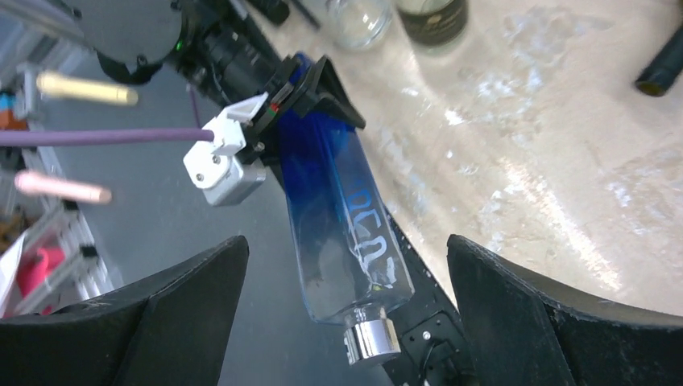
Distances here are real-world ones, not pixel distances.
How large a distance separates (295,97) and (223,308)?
171 mm

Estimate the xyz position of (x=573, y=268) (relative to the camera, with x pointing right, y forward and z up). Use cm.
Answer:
(25.9, 39.7, -8.2)

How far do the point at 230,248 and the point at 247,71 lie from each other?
194mm

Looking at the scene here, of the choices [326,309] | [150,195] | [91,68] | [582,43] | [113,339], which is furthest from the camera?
[91,68]

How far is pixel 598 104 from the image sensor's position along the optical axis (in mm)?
394

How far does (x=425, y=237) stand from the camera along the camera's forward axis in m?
0.458

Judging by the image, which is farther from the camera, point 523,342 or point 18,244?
point 18,244

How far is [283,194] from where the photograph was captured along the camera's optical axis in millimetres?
526

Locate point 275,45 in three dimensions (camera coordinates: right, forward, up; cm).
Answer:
(-11.5, 55.0, 24.1)

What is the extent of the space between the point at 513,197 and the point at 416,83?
7.62 inches

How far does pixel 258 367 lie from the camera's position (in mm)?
532

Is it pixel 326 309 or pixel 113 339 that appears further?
pixel 326 309

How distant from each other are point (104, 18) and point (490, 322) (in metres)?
0.233

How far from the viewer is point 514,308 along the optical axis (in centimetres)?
9.1

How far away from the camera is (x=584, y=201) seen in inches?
15.60

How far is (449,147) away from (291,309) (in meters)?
0.321

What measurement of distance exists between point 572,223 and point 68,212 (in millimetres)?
871

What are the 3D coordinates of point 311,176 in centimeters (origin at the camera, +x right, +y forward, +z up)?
(-3.0, 28.6, 1.7)

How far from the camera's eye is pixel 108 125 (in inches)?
26.53

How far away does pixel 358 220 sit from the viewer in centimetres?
25.9

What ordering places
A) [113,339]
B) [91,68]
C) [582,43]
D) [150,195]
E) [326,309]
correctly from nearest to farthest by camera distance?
[113,339], [326,309], [582,43], [150,195], [91,68]

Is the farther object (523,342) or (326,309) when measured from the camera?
(326,309)

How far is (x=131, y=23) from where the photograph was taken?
0.190m
